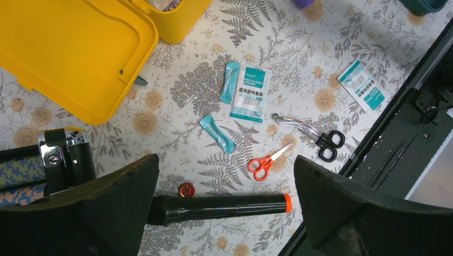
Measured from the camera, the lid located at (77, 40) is 30.2 cm away.
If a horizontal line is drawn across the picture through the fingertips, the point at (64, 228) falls below it.
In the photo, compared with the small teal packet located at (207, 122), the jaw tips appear lower.
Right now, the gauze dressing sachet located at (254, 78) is 28.5 cm from the gripper tips.
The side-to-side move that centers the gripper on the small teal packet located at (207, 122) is 3.4 cm to the left.
